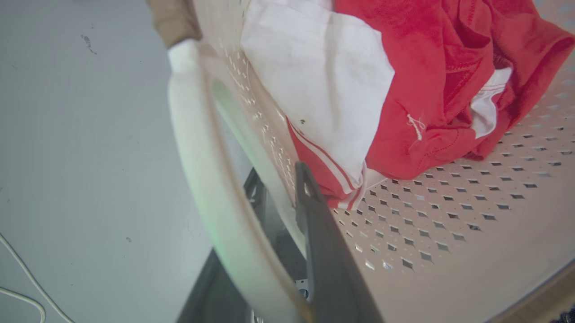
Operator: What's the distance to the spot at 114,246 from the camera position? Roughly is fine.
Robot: About 19in.
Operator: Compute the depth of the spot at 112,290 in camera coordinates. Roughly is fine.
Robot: That's 20in.
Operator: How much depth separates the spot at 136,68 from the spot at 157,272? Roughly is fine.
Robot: The spot at 157,272 sits 3in further back.
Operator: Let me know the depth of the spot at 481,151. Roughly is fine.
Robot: Somewhere near 9in.
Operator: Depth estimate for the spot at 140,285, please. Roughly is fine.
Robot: Roughly 20in from the viewpoint.
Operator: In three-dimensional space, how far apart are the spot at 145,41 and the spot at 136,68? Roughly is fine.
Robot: 2in or so.
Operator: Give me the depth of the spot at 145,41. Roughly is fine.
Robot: 17in or so.
